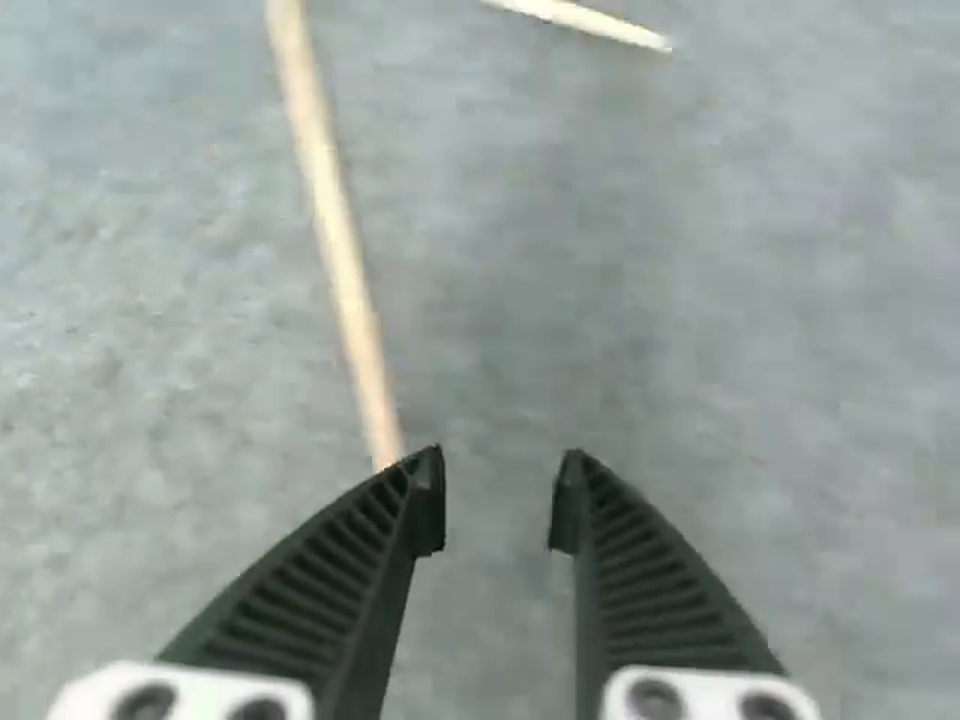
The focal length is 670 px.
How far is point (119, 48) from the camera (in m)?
0.19
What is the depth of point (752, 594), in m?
0.14
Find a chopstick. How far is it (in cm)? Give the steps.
Position in the image: (338, 255)
Opposite edges: (316, 236), (354, 227)
Span in pixels = √((354 - 316)² + (236 - 227)²) = 39 px
True span ≈ 1.0 cm
Distance = focal length · true span / span in pixels = 670 · 1.0 / 39 = 17.2 cm
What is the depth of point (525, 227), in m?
0.17
